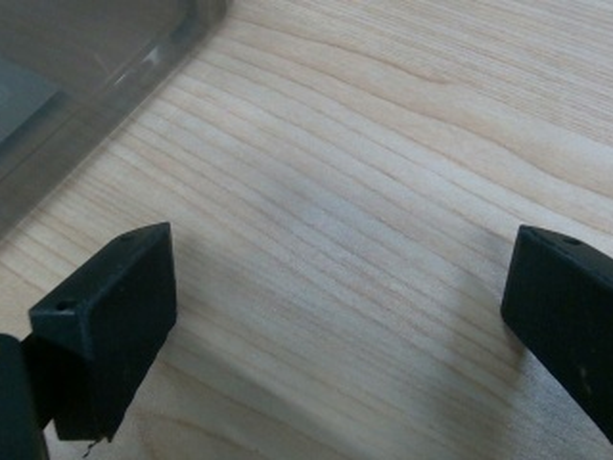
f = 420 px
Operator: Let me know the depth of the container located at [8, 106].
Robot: 129 millimetres
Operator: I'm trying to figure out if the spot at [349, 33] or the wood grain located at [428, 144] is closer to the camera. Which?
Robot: the wood grain located at [428, 144]
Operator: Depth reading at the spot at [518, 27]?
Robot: 151 millimetres
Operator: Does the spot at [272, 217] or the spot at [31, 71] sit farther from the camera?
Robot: the spot at [31, 71]
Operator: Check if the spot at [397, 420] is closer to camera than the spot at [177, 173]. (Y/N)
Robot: Y
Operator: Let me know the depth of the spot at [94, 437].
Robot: 62 millimetres
